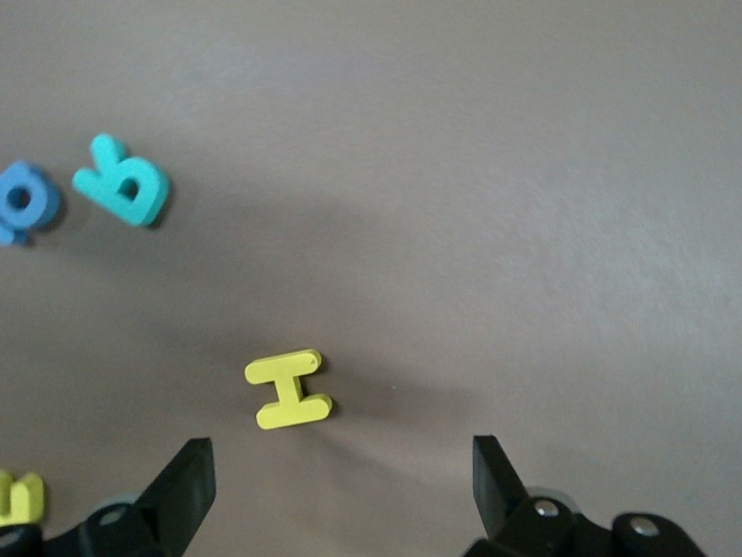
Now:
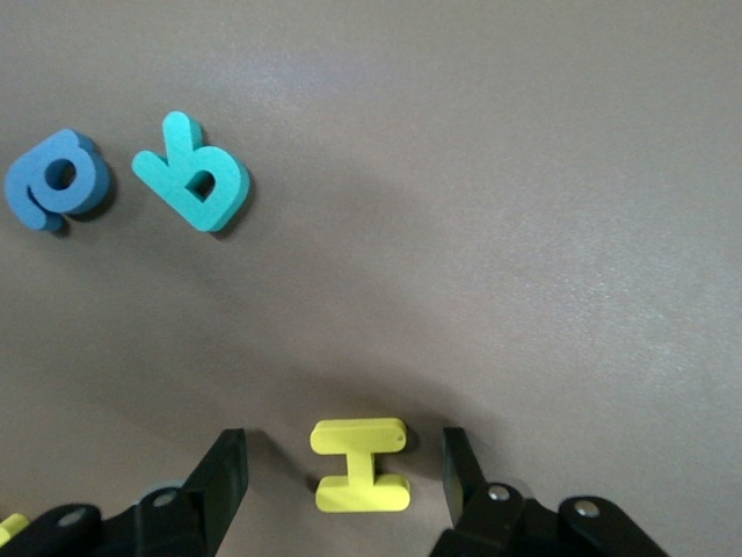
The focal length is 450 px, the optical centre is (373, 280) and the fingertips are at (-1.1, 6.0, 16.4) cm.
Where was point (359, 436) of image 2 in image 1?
[282, 365]
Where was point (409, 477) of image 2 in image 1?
[330, 394]
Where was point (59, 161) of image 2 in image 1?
[17, 188]
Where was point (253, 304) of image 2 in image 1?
[187, 277]
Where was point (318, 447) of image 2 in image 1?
[251, 379]
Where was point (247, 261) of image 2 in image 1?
[177, 244]
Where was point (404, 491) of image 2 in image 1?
[323, 403]
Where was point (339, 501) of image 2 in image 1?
[275, 419]
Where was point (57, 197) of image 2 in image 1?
[19, 216]
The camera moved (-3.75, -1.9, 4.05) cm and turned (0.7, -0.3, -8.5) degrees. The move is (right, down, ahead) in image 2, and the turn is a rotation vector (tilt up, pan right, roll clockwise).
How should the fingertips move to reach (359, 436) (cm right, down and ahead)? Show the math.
In image 1: (282, 365)
Lens distortion: small
With the camera's turn undone = (282, 365) rotated by (-0.7, 0.3, 8.5) degrees = (272, 356)
Disparity in x = 272 - 359 = -87 px
Pixels from centre = 272 - 373 = -101 px
Depth = (focal length · move right - pixels from centre · move ahead) / disparity = (450 · (-3.75) - (-101) · 4.05) / (-87) = (-1687.5 - (-409.05)) / (-87) = -1278.45 / (-87) = 14.7 cm
Right of the camera = (x - centre x) · depth / focal length = (359 - 373) · 14.7 / 450 = -0.5 cm
Down from the camera = (y - centre y) · depth / focal length = (436 - 280) · 14.7 / 450 = 5.1 cm
From the fingertips = (right, down, depth) - fingertips = (-0.5, 5.1, 14.7) - (-1.1, 6.0, 16.4) = (0.6, -0.9, -1.7) cm
Between the fingers? maybe
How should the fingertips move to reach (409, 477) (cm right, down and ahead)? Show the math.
In image 1: (330, 394)
Lens distortion: small
With the camera's turn undone = (330, 394) rotated by (-0.7, 0.3, 8.5) degrees = (315, 392)
Disparity in x = 315 - 409 = -94 px
Pixels from centre = 315 - 373 = -58 px
Depth = (focal length · move right - pixels from centre · move ahead) / disparity = (450 · (-3.75) - (-58) · 4.05) / (-94) = (-1687.5 - (-234.9)) / (-94) = -1452.6 / (-94) = 15.5 cm
Right of the camera = (x - centre x) · depth / focal length = (409 - 373) · 15.5 / 450 = 1.2 cm
Down from the camera = (y - centre y) · depth / focal length = (477 - 280) · 15.5 / 450 = 6.8 cm
From the fingertips = (right, down, depth) - fingertips = (1.2, 6.8, 15.5) - (-1.1, 6.0, 16.4) = (2.3, 0.8, -0.9) cm
Between the fingers? maybe
